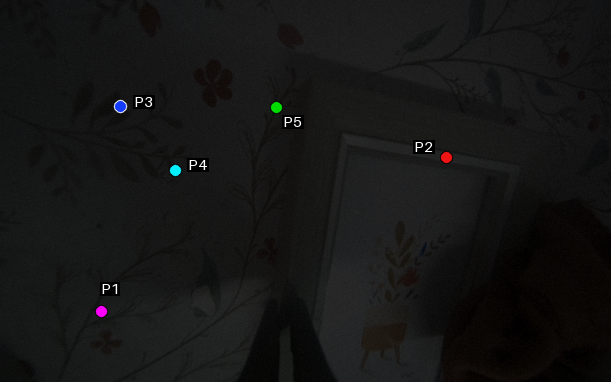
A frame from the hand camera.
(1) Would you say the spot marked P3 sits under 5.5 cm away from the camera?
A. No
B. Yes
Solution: A
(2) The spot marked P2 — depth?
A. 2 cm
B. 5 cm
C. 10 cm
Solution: C
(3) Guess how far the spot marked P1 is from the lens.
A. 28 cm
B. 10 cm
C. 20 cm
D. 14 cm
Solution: B
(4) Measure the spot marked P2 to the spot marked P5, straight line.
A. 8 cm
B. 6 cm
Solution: A
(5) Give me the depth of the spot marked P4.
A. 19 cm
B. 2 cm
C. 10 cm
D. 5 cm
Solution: C
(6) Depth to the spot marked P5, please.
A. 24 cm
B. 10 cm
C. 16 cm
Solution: B
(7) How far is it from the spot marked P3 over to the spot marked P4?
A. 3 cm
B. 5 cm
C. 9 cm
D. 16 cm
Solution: A
